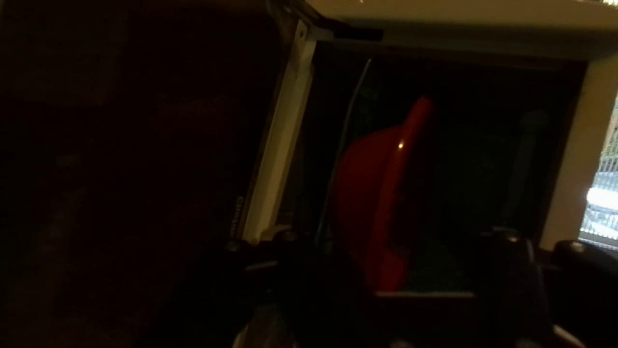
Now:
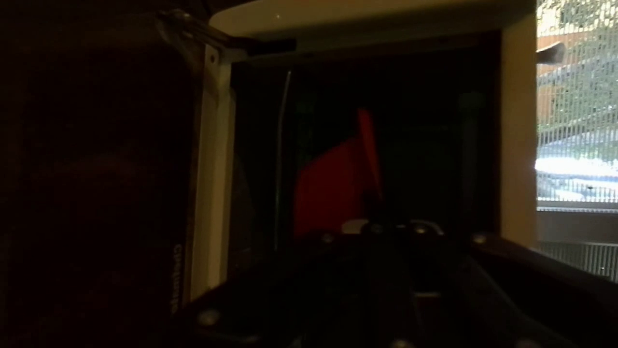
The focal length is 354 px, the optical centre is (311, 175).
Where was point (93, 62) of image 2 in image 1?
[204, 21]
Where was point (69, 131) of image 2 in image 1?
[176, 79]
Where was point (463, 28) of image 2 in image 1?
[550, 53]
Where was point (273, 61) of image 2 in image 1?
[355, 46]
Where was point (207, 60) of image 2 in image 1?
[297, 34]
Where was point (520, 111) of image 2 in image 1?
[586, 144]
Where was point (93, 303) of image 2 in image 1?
[166, 228]
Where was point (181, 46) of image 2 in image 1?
[278, 18]
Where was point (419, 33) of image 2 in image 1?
[504, 48]
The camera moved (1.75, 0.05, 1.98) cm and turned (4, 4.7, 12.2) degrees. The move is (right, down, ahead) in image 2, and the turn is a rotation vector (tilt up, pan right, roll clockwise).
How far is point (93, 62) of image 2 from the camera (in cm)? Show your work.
In image 1: (204, 21)
Lens distortion: small
Corrected for the turn = (204, 21) rotated by (-4, -4.7, -12.2) degrees = (147, 74)
Shift in x = 147 - 93 = 54 px
Pixels from centre = 147 - 311 = -164 px
Depth = (focal length * move right - pixels from centre * move ahead) / shift = (354 * 1.75 - (-164) * 1.98) / 54 = (619.5 - (-324.72)) / 54 = 944.22 / 54 = 17.5 cm
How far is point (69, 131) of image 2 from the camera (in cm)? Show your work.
In image 1: (176, 79)
Lens distortion: small
Corrected for the turn = (176, 79) rotated by (-4, -4.7, -12.2) degrees = (129, 136)
Shift in x = 129 - 69 = 60 px
Pixels from centre = 129 - 311 = -182 px
Depth = (focal length * move right - pixels from centre * move ahead) / shift = (354 * 1.75 - (-182) * 1.98) / 60 = (619.5 - (-360.36)) / 60 = 979.86 / 60 = 16.3 cm
